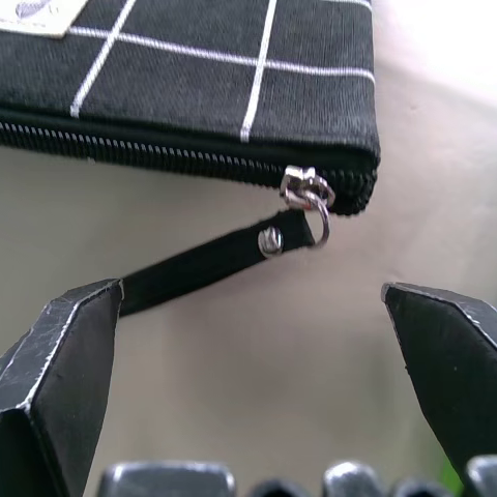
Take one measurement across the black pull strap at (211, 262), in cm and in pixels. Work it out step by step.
Physical size ~ 1.1 cm
Edges: (204, 244), (218, 280)
Size in the image = sqrt((218 - 204)**2 + (280 - 244)**2) = 39 px
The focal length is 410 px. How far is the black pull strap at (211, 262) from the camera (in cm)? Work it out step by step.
Depth = focal length * physical size / size in the image = 410 * 1.1 / 39 = 11.6 cm
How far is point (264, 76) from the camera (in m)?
0.118
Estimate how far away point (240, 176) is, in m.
0.108
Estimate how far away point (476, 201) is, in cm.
13.4
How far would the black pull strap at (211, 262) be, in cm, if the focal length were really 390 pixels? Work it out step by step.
Depth = focal length * physical size / size in the image = 390 * 1.1 / 39 = 11.0 cm
